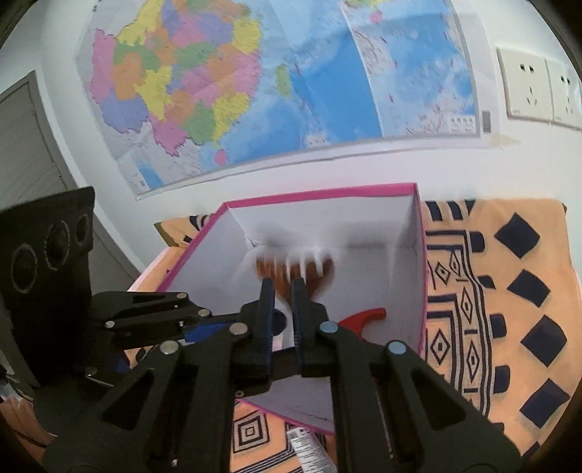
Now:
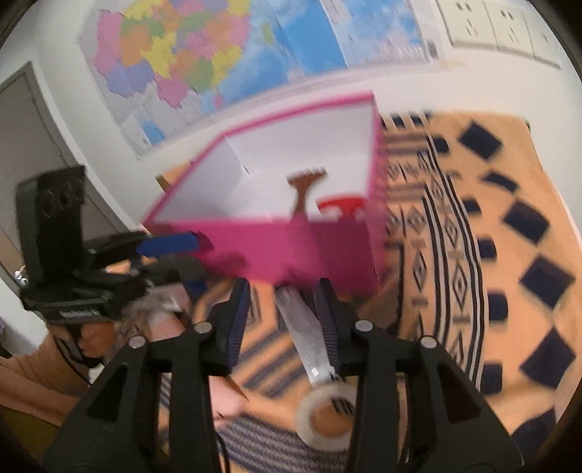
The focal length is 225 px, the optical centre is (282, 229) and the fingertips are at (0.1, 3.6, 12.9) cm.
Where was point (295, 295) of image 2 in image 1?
[306, 433]
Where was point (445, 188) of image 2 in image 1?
[475, 302]
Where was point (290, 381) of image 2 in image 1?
out of view
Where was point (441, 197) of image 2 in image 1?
[470, 314]
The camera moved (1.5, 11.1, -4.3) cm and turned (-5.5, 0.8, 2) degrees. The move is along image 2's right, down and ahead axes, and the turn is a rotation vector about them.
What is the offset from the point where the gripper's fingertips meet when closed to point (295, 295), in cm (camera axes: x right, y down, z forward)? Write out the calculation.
Match in image 1: (306, 433)
Lens distortion: too large to triangulate
Estimated depth ≈ 20.1 cm
Right of the camera ≈ 1.2 cm
Down from the camera ≈ 6.2 cm
From the fingertips = (right, down, depth) − fingertips = (1.2, 6.2, 20.1) − (0.1, 3.6, 12.9) = (1.1, 2.6, 7.2) cm
Between the fingers? no
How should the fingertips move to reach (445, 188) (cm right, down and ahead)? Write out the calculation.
Match in image 1: (475, 302)
Lens distortion: too large to triangulate
Estimated depth ≈ 23.0 cm
Right of the camera ≈ 21.1 cm
Down from the camera ≈ -5.2 cm
From the fingertips = (right, down, depth) − fingertips = (21.1, -5.2, 23.0) − (0.1, 3.6, 12.9) = (21.0, -8.8, 10.1) cm
Between the fingers? no
